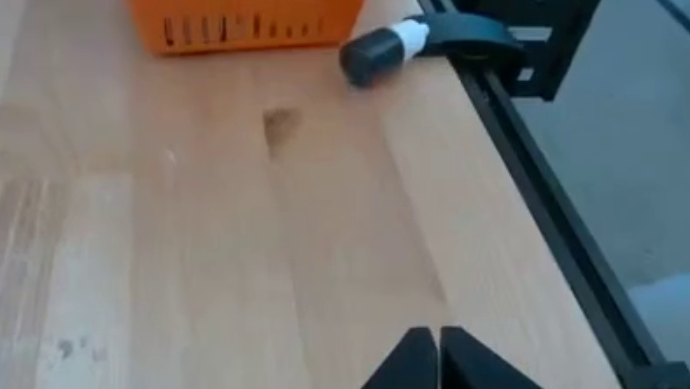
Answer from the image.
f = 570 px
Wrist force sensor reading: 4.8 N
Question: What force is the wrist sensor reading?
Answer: The wrist force sensor reads 4.8 N.

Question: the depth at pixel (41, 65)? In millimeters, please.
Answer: about 239 mm

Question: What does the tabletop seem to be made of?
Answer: Wood

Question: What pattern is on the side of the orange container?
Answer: A row of narrow vertical slots

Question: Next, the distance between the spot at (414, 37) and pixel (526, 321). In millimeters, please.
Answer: about 146 mm

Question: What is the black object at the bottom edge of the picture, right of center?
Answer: It looks like the tips of the gripper's fingers.

